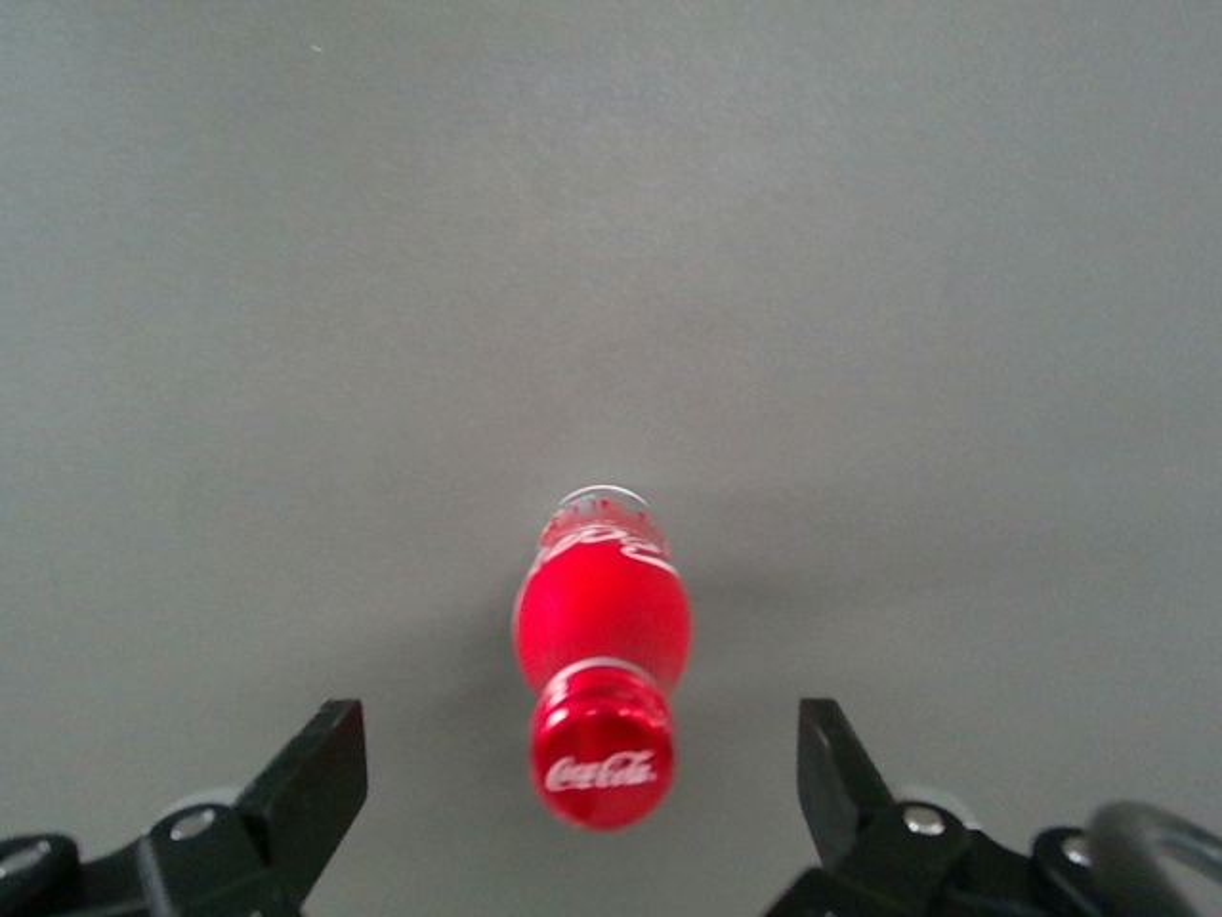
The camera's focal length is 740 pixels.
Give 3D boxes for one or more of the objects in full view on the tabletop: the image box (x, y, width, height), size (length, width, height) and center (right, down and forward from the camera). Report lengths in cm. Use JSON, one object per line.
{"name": "red Coca-Cola bottle", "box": [514, 485, 177, 344], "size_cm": [4.4, 4.1, 18.5], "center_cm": [-0.3, 3.9, 22.9]}

